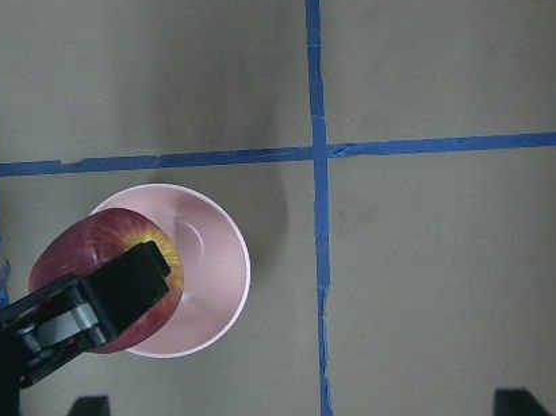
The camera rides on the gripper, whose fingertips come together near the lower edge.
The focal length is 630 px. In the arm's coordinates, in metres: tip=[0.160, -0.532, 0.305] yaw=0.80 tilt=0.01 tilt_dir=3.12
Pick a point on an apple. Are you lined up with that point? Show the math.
Apple: pixel (108, 232)
Spot straight below the gripper: (274, 220)
Offset right in the picture ≈ -0.090 m
Offset up in the picture ≈ 0.016 m
Picture right, in the arm's axes = (cos(yaw), sin(yaw)) = (cos(0.80), sin(0.80)) = (0.697, 0.717)
Picture up, in the arm's axes = (-sin(yaw), cos(yaw)) = (-0.717, 0.697)
Move = offset right × picture right + offset up × picture up = -0.090 × (0.697, 0.717) + 0.016 × (-0.717, 0.697) = (-0.074, -0.053) m
Goal = tip + move = (0.160, -0.532) + (-0.074, -0.053) = (0.086, -0.585) m
Length of the move = √((-0.074)² + (-0.053)²) = 0.091 m
Lined up (within 0.02 m)? 0.091 ≥ 0.02, so no
